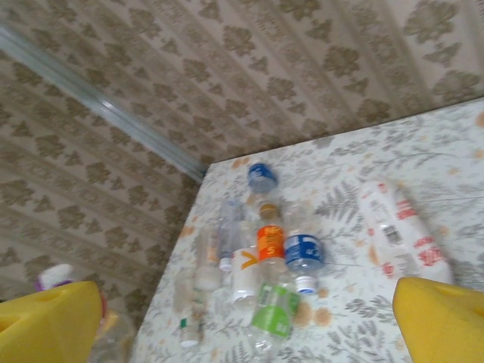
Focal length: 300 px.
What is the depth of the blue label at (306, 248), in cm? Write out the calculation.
Physical size: about 6.1 cm
Edges: (285, 249), (321, 248)
Size in pixels = sqrt((321 - 285)^2 + (249 - 248)^2) = 36 px
Distance = focal length * physical size / size in pixels = 300 * 6.1 / 36 = 50.8 cm
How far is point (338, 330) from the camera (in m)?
0.446
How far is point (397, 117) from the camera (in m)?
0.597
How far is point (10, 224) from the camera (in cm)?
69.4
